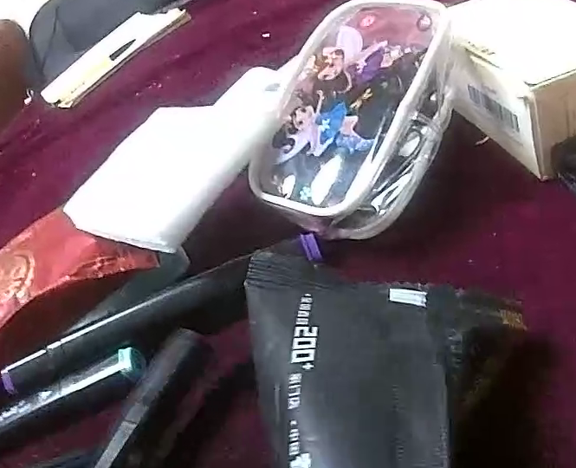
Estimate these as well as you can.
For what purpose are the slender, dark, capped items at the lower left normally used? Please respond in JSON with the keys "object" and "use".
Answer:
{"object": "pens", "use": "writing or drawing"}
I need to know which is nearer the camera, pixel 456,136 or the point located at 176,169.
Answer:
The point located at 176,169.
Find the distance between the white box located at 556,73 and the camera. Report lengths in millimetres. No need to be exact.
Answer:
Roughly 167 millimeters.
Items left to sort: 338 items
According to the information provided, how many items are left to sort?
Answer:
338 items
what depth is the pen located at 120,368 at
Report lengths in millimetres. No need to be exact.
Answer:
Roughly 195 millimeters.
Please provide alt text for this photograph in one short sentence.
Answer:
Assorted small items, including pens, packets and a decorated clear container, lie on a dark red cloth.
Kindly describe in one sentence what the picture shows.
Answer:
The picture shows a dark red surface holding a black packet, several dark pens, a shiny red wrapper, a white object, a transparent container with cartoon figures, and a pale box.
